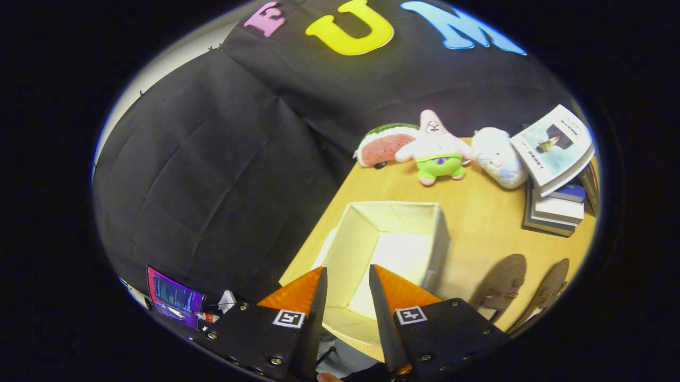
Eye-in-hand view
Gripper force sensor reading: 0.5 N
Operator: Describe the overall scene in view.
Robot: A two-fingered gripper with orange tips reaches toward a wooden table holding an open, pale box. Behind the box are several plush toys and a stack of books. Black fabric hangs in the background with large colorful letters on it.
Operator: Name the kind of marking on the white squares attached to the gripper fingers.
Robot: Black-and-white square fiducial markers
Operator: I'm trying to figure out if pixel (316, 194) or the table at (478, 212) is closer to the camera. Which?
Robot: The table at (478, 212)
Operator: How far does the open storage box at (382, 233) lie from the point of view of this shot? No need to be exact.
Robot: 45 cm
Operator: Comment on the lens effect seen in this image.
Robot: The image has a strong fisheye distortion with a circular view surrounded by black.
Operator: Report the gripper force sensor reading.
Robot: 0.5 N
